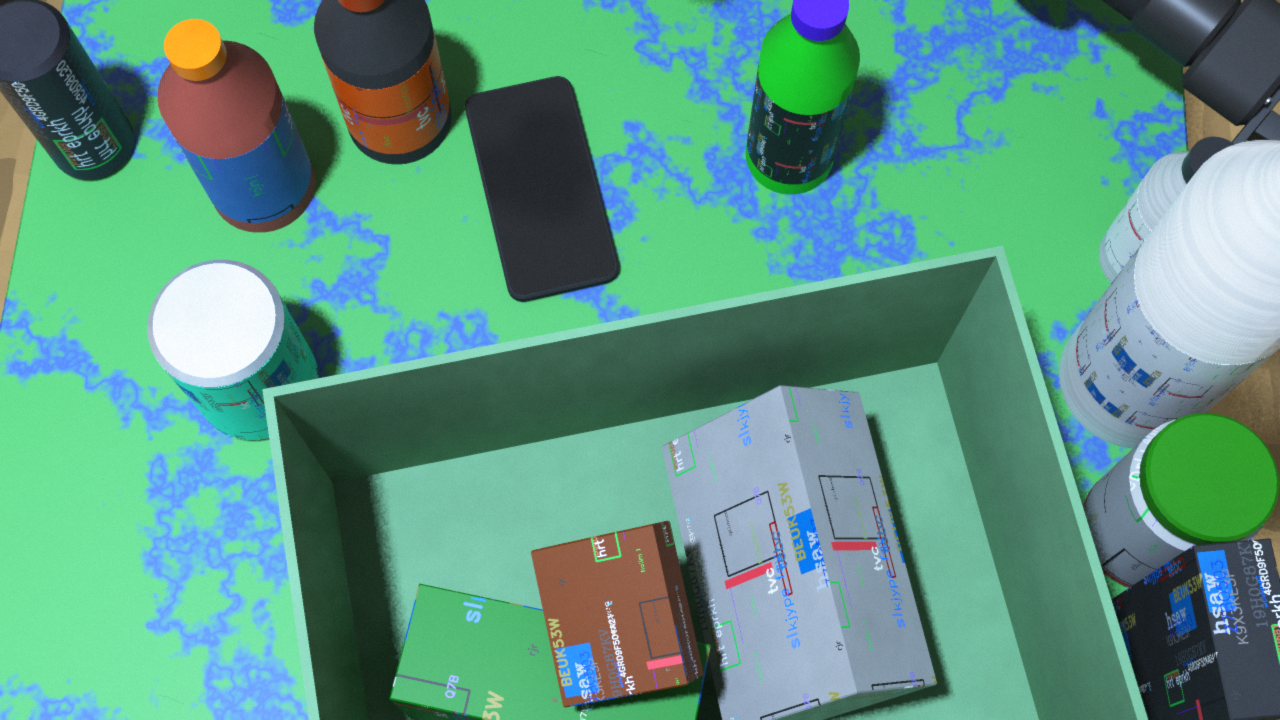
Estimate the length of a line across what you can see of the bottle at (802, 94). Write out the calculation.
Physical size ≈ 5.4 cm
Endpoints: (755, 87), (849, 102)
Size in the image = sqrt((849 - 755)^2 + (102 - 87)^2) = 95 px
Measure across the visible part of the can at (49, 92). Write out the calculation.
Physical size ≈ 5.1 cm
Endpoints: (17, 113), (94, 65)
Size in the image = sqrt((94 - 17)^2 + (113 - 65)^2) = 91 px
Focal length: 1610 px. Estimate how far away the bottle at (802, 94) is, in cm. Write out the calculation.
Distance = focal length * physical size / size in the image = 1610 * 5.4 / 95 = 91.5 cm
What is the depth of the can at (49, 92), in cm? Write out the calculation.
Distance = focal length * physical size / size in the image = 1610 * 5.1 / 91 = 90.2 cm
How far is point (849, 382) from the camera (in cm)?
97.5
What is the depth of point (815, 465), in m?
0.846
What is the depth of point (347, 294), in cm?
99.4
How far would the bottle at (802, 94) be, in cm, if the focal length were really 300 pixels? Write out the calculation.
Distance = focal length * physical size / size in the image = 300 * 5.4 / 95 = 17.1 cm
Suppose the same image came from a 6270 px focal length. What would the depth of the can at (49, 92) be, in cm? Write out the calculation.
Distance = focal length * physical size / size in the image = 6270 * 5.1 / 91 = 351.4 cm
